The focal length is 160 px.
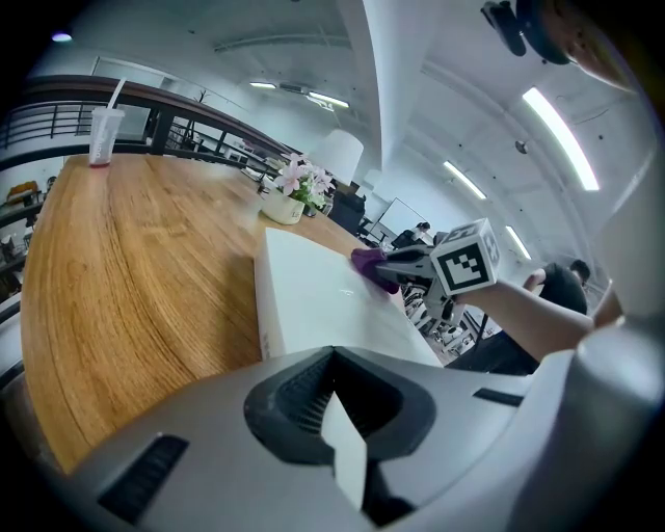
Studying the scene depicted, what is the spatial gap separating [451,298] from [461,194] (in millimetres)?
5044

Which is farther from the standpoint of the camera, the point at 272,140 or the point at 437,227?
the point at 437,227

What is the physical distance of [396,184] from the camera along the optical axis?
3871mm

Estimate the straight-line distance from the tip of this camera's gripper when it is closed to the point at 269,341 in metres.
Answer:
0.07

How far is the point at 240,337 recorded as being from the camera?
14.5 cm

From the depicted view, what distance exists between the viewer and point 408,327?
0.22 meters

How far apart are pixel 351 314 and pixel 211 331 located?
0.489 feet

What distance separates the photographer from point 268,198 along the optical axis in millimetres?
407

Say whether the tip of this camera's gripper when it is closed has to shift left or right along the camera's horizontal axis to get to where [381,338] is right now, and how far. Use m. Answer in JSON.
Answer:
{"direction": "right", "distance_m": 0.049}

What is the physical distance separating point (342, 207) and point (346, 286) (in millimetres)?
1948

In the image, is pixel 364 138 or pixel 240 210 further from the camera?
pixel 364 138

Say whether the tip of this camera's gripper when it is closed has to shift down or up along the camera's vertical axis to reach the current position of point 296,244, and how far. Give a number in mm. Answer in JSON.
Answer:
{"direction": "up", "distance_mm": 87}

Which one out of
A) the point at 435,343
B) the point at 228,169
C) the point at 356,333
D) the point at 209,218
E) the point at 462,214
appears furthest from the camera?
the point at 462,214

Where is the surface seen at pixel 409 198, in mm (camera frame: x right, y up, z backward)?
(2146, 1881, -3850)

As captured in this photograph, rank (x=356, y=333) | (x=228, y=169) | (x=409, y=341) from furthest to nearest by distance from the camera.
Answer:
(x=228, y=169)
(x=409, y=341)
(x=356, y=333)

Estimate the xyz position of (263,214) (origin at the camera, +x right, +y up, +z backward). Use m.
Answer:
(-0.197, 0.153, -0.420)

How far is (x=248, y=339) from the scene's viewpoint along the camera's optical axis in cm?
14.9

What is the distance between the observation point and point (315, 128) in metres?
3.86

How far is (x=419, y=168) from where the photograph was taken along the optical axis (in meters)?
3.57

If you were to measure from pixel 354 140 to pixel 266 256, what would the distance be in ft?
1.96

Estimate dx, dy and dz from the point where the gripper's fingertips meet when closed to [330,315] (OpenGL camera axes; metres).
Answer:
(-0.009, 0.006, -0.042)

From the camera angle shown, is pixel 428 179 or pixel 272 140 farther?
pixel 428 179

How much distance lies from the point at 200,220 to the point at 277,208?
0.21m

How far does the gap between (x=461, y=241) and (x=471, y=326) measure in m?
1.83

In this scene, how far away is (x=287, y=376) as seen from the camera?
2.57 inches

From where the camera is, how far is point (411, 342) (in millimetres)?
194

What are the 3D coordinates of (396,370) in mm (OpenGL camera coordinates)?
(34, -53, -69)
